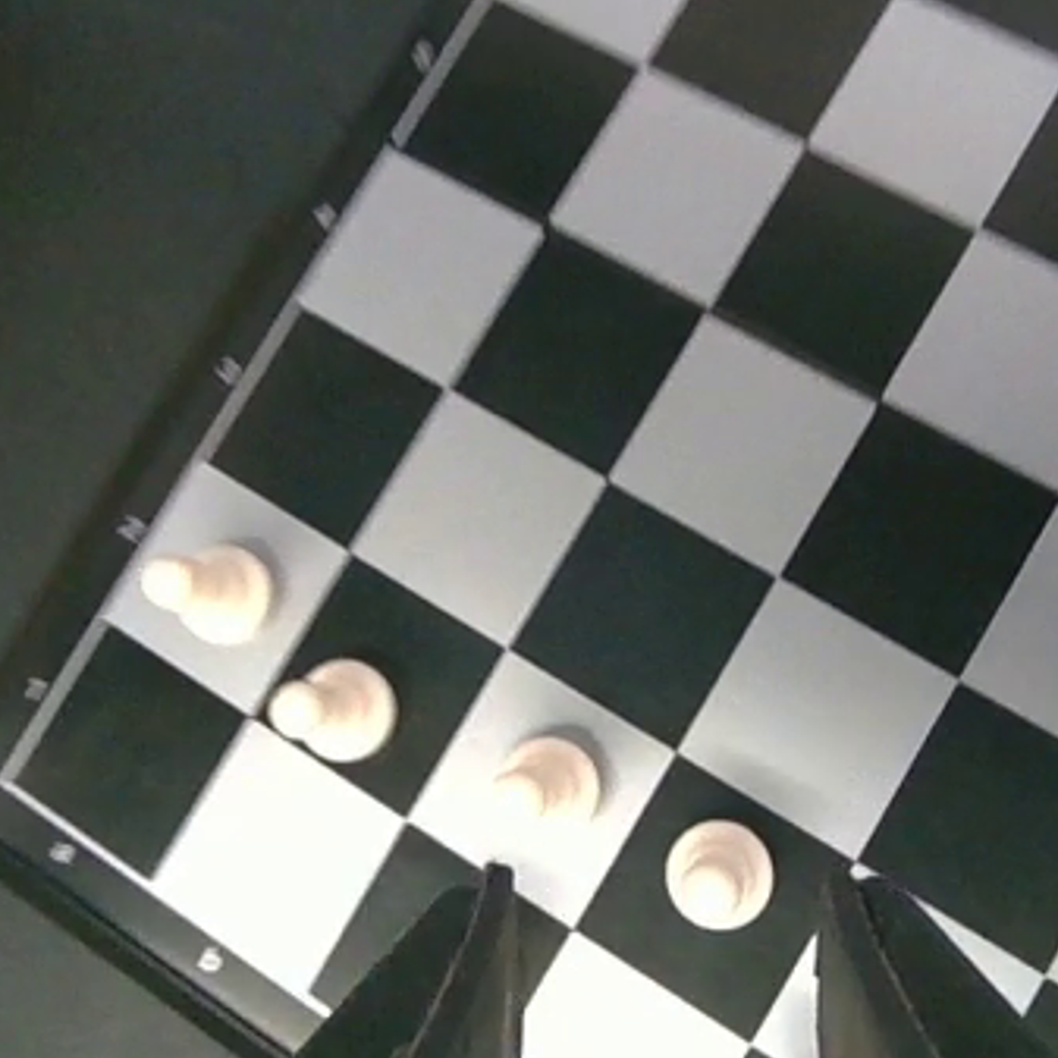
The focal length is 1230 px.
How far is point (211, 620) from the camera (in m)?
0.195
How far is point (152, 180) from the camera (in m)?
0.236
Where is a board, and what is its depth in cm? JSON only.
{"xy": [952, 350], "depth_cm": 19.4}
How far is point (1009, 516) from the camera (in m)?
0.189
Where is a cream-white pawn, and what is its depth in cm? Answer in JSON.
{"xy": [717, 868], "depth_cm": 17.1}
